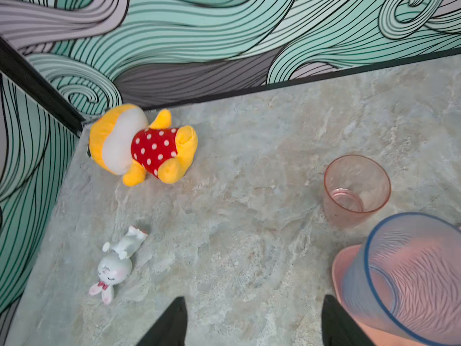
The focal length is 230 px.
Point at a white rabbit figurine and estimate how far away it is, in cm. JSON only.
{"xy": [134, 238], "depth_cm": 33.5}
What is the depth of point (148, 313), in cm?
30.2
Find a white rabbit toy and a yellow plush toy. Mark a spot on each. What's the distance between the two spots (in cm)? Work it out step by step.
White rabbit toy: at (116, 265), depth ≈ 30.7 cm
Yellow plush toy: at (134, 147), depth ≈ 37.0 cm
Difference in the image plane ≈ 15.6 cm
Depth difference = 37.0 - 30.7 = 6.3 cm
Straight-line distance = √(difference in the image plane² + depth difference²) = √(15.6² + 6.3²) = 16.8 cm
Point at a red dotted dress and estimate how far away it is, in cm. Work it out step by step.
Location: (154, 142)
Opposite edges: (139, 163), (170, 128)
Span in pixels = √((170 - 139)² + (163 - 128)²) = 47 px
True span ≈ 7.2 cm
Distance from the camera = focal length × true span / span in pixels = 230 × 7.2 / 47 = 35.2 cm
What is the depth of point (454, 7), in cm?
43.3
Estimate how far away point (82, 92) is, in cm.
48.9
